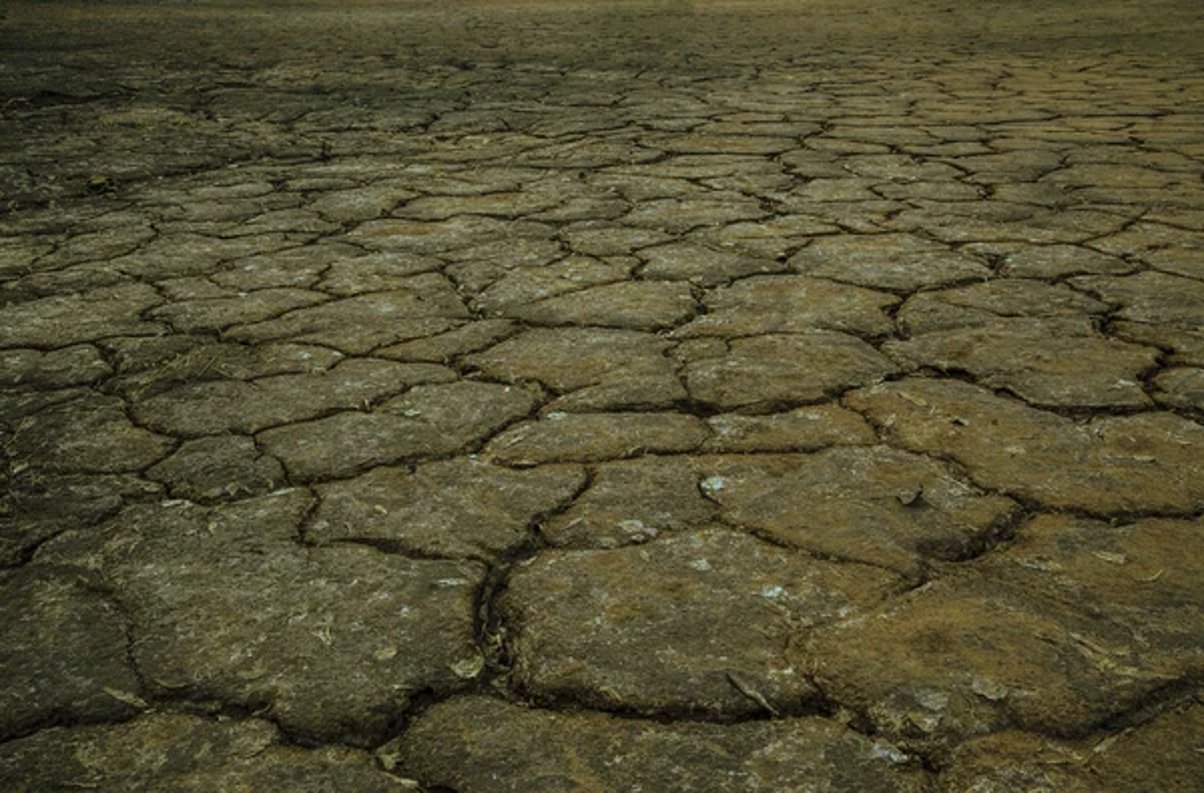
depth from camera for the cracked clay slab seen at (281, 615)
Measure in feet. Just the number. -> 5.5
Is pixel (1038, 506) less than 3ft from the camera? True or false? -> false
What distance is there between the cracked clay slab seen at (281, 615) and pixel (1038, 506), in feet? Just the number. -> 2.7
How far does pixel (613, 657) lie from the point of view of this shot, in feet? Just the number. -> 5.3
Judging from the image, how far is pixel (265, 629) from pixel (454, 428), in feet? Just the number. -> 1.6
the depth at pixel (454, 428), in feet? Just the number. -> 6.9
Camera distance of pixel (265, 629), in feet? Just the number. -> 5.4
